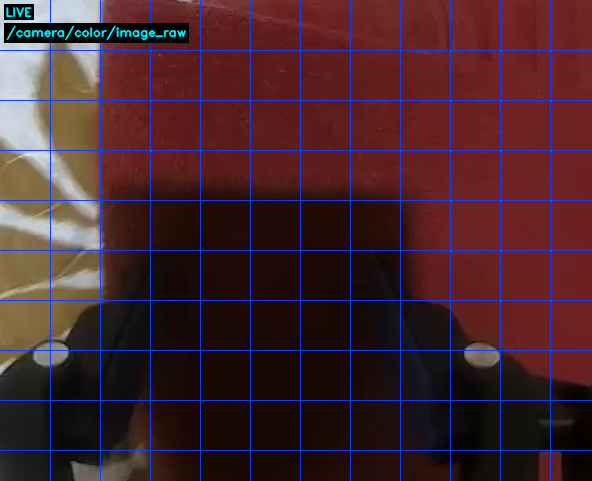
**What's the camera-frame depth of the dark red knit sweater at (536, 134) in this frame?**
roughly 156 millimetres

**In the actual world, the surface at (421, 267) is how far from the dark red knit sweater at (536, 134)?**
roughly 69 millimetres

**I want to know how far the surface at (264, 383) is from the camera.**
roughly 126 millimetres

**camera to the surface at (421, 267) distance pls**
roughly 139 millimetres

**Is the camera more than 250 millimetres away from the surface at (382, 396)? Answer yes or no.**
no

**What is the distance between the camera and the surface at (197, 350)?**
roughly 122 millimetres

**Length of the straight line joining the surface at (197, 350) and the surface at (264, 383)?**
roughly 20 millimetres

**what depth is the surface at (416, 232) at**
roughly 139 millimetres

